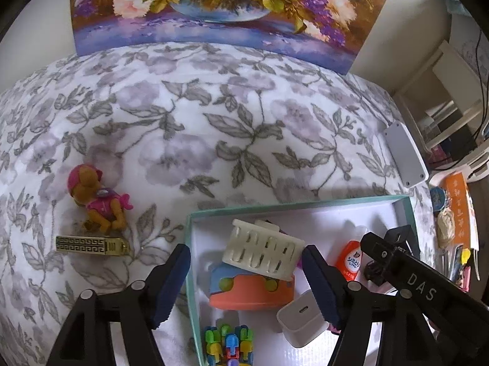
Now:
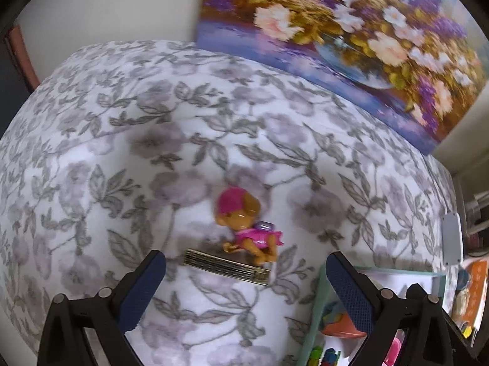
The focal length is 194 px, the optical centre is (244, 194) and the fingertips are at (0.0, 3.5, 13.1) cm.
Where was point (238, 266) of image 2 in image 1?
[90, 240]
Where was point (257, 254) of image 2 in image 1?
[102, 223]
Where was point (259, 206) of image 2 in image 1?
[100, 176]
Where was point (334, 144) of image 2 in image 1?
[195, 86]
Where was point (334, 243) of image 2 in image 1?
[204, 190]
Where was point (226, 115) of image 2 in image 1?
[83, 106]
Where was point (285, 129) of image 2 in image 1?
[136, 94]
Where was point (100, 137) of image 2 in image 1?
[8, 168]
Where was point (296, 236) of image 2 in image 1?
[153, 194]
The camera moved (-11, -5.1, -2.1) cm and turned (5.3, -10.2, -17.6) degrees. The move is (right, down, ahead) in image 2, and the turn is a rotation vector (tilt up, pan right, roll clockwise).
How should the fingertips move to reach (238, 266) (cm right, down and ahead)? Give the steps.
In image 1: (90, 240)
Lens distortion: too large to triangulate
Depth by eye: about 16.5 cm
Right of the camera: about -0.5 cm
Down from the camera: about 6.4 cm
From the fingertips = (right, down, depth) - fingertips = (-0.5, 6.4, 16.5) - (0.0, 3.5, 13.1) = (-0.5, 2.9, 3.4) cm
Would closing now pinch that exact spot? no
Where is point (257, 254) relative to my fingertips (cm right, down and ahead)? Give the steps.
In image 1: (102, 223)
Lens distortion: too large to triangulate
Depth by eye: about 16.7 cm
Right of the camera: about 1.2 cm
Down from the camera: about 5.3 cm
From the fingertips = (right, down, depth) - fingertips = (1.2, 5.3, 16.7) - (0.0, 3.5, 13.1) = (1.2, 1.8, 3.6) cm
Would closing now pinch that exact spot? no
